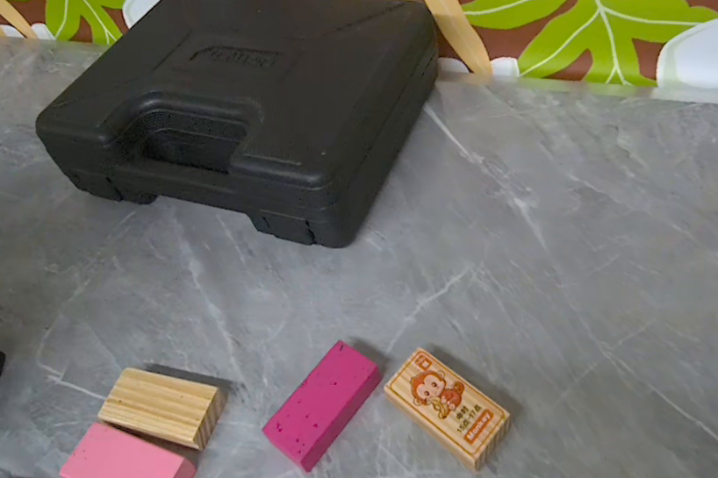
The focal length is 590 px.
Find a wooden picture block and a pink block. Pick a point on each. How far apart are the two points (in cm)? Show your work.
Wooden picture block: at (430, 391), depth ≈ 30.1 cm
Pink block: at (342, 381), depth ≈ 31.0 cm
Offset in the image plane ≈ 4.6 cm
Depth offset = 31.0 - 30.1 = 0.9 cm
Distance = √(offset in the image plane² + depth offset²) = √(4.6² + 0.9²) = 4.7 cm
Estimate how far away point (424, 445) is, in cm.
30.0
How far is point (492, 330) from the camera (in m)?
0.34
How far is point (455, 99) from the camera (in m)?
0.46
